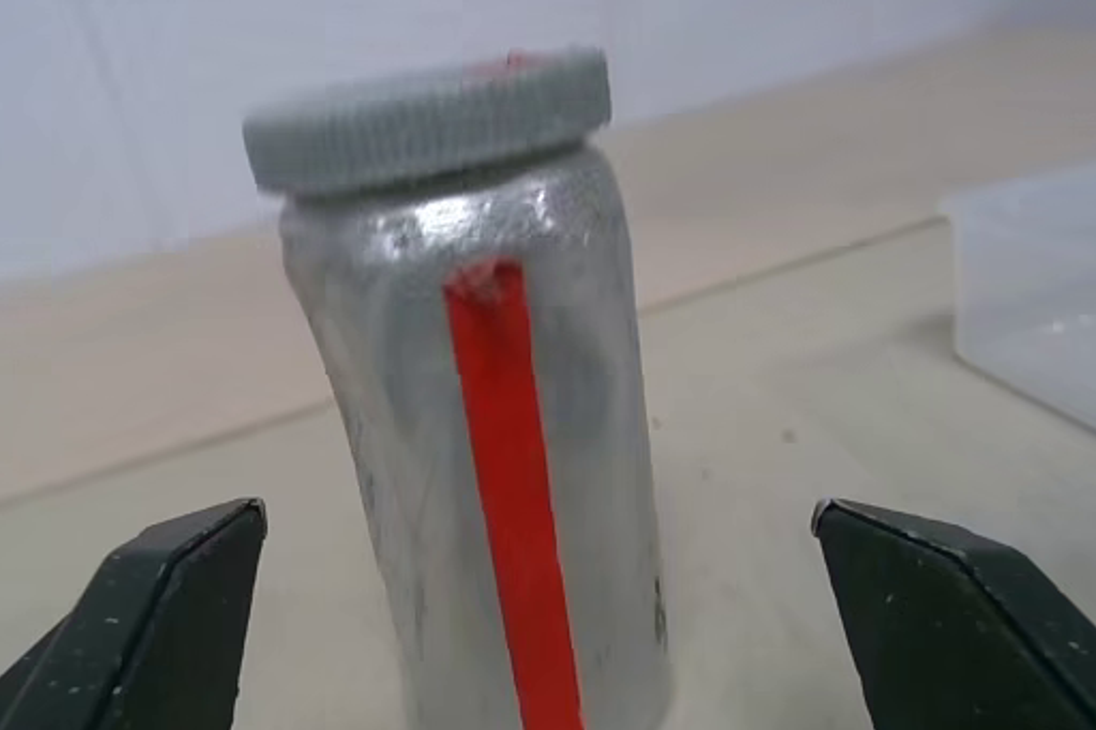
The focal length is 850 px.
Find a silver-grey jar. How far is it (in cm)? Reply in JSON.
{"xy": [454, 236], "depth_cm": 10.1}
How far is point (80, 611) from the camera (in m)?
0.071
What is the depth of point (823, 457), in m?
0.213
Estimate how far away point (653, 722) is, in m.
0.148
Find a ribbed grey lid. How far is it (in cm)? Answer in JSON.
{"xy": [412, 125], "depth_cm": 9.6}
